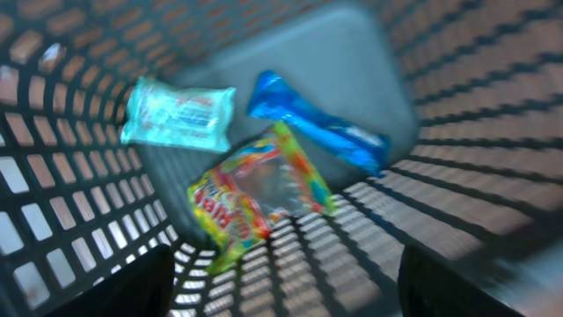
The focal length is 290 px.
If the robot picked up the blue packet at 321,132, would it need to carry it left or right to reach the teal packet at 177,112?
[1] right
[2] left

2

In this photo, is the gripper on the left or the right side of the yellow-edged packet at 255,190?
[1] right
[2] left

1

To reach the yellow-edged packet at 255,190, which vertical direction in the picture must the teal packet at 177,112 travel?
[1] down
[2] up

1

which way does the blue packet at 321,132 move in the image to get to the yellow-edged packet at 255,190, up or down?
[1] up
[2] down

2

